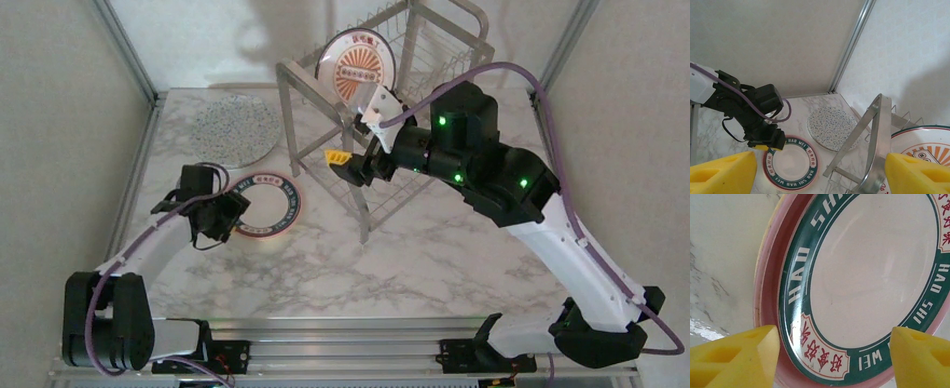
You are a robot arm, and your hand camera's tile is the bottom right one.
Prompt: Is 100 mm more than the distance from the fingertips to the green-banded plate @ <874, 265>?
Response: yes

